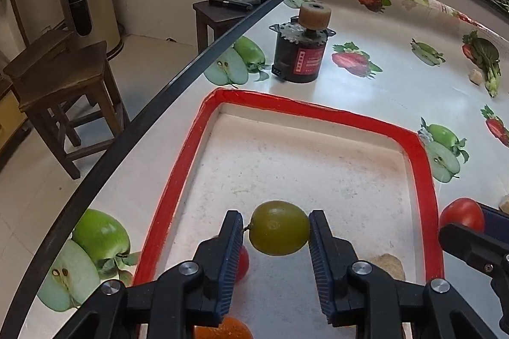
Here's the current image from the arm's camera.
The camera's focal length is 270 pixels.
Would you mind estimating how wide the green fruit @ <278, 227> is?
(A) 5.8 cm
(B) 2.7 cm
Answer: (B) 2.7 cm
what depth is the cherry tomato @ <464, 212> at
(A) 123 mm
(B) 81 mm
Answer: (A) 123 mm
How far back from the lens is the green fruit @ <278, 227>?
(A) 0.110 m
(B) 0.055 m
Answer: (A) 0.110 m
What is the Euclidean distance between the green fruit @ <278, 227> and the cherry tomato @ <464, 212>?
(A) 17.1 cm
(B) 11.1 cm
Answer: (B) 11.1 cm
